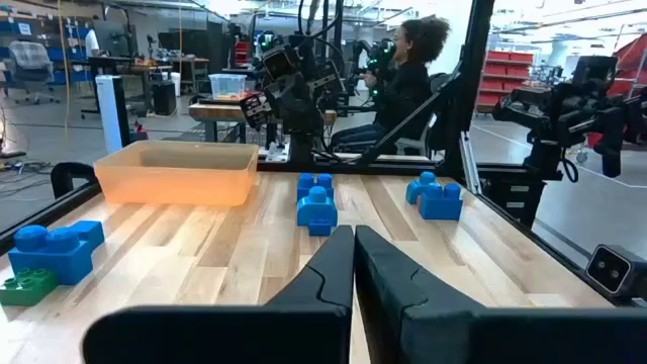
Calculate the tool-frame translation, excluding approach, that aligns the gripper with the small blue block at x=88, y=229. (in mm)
left by 304 mm, down by 133 mm

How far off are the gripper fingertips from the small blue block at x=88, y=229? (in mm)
422 mm

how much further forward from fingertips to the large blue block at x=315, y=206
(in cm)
35.9 cm

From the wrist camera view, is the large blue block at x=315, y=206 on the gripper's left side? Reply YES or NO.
YES

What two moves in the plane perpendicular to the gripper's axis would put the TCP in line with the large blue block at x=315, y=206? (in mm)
left by 26 mm, down by 145 mm

